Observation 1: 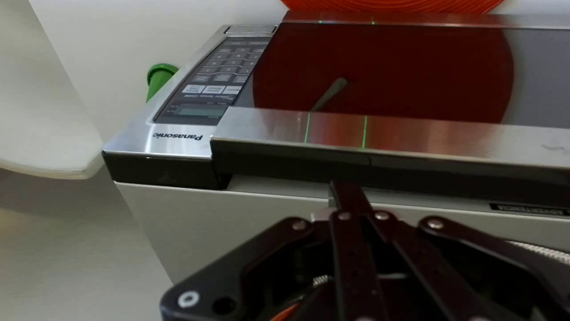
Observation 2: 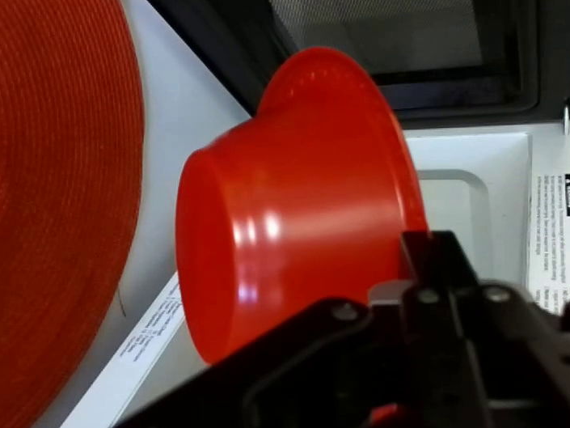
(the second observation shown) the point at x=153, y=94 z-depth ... 449 millimetres
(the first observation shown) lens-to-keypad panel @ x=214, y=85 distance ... 307 millimetres
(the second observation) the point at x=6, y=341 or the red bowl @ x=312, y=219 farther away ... the point at x=6, y=341
